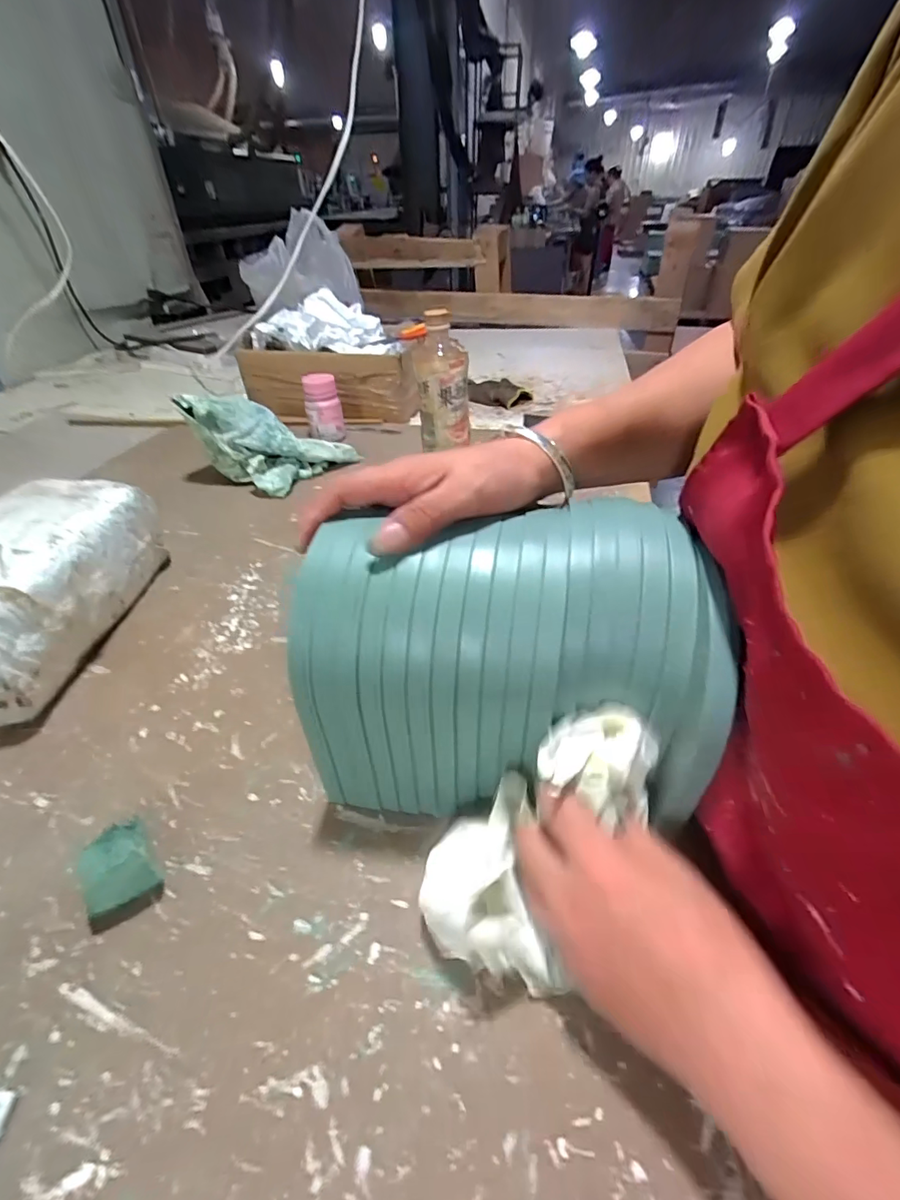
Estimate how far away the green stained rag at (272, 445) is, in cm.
69.6
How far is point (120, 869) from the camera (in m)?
0.28
